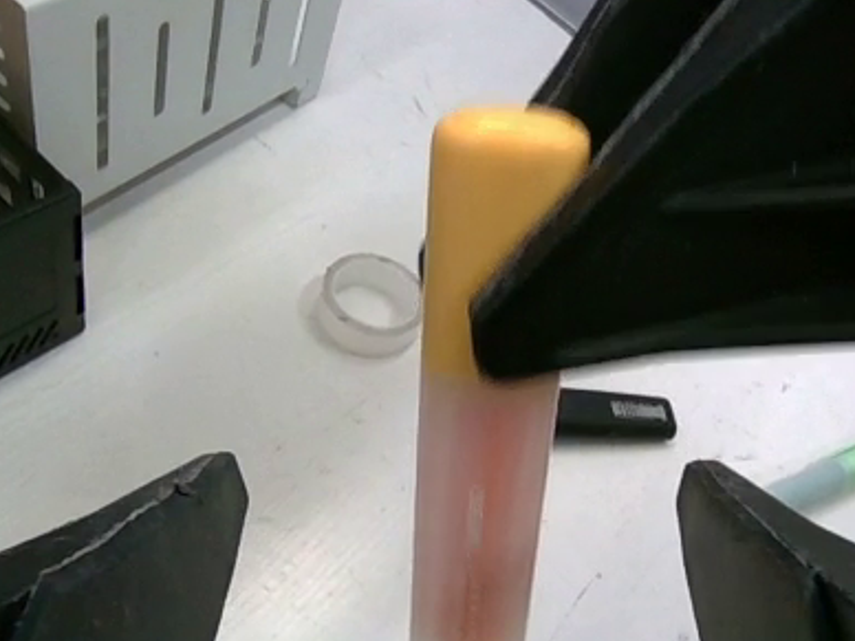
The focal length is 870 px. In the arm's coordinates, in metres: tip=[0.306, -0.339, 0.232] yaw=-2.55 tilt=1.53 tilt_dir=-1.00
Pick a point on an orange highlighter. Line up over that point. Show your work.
Orange highlighter: at (507, 164)
Where the gripper would land: (456, 477)
Offset right in the picture ≈ -0.010 m (measured in the arm's xy plane; from this camera angle, the point appears right of the landing spot)
Offset up in the picture ≈ 0.023 m
Picture right, in the arm's axes = (cos(yaw), sin(yaw)) = (cos(-2.55), sin(-2.55)) = (-0.830, -0.558)
Picture up, in the arm's axes = (-sin(yaw), cos(yaw)) = (0.558, -0.830)
Move = offset right × picture right + offset up × picture up = -0.010 × (-0.830, -0.558) + 0.023 × (0.558, -0.830) = (0.021, -0.014) m
New position = tip + move = (0.306, -0.339) + (0.021, -0.014) = (0.327, -0.353) m
Length of the move = √(0.021² + (-0.014)²) = 0.025 m
Lined up to begin with (within 0.02 m)? 0.025 ≥ 0.02, so no
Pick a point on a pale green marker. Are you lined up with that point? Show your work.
Pale green marker: at (845, 472)
Where the gripper would land: (456, 477)
Offset right in the picture ≈ 0.282 m
Offset up in the picture ≈ 0.165 m
Picture right, in the arm's axes = (cos(yaw), sin(yaw)) = (cos(-2.55), sin(-2.55)) = (-0.830, -0.558)
Picture up, in the arm's axes = (-sin(yaw), cos(yaw)) = (0.558, -0.830)
Move = offset right × picture right + offset up × picture up = 0.282 × (-0.830, -0.558) + 0.165 × (0.558, -0.830) = (-0.142, -0.294) m
New position = tip + move = (0.306, -0.339) + (-0.142, -0.294) = (0.164, -0.633) m
Length of the move = √((-0.142)² + (-0.294)²) = 0.326 m
Lined up (within 0.02 m)? 0.326 ≥ 0.02, so no
